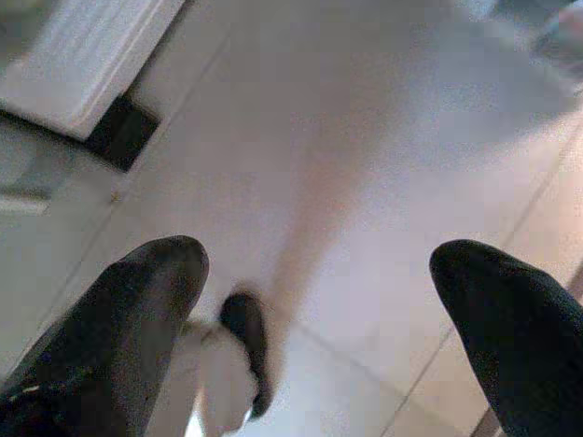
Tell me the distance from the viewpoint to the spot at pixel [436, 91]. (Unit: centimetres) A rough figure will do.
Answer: 61 centimetres
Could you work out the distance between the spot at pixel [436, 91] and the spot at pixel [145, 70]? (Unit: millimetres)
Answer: 484 millimetres
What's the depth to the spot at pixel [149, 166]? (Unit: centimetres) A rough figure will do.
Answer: 64 centimetres
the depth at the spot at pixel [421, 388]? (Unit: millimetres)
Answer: 601 millimetres
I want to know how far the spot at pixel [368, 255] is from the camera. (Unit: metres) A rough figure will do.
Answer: 0.61 metres
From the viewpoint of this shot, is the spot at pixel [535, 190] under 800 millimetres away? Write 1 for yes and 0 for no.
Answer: 1
